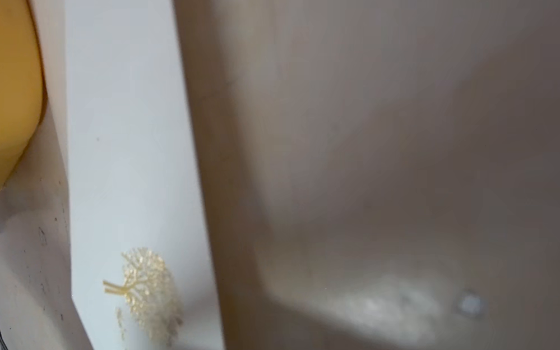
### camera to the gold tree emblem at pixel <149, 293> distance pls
11.2 cm.

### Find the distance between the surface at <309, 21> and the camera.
6.4 cm.

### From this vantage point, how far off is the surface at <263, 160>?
7.7 cm.

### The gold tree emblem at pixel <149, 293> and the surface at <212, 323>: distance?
2.8 cm.

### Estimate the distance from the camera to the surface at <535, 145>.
5.3 cm.

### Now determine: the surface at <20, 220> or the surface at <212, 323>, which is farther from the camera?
The surface at <20, 220>.

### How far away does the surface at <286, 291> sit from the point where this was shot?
8.2 cm.

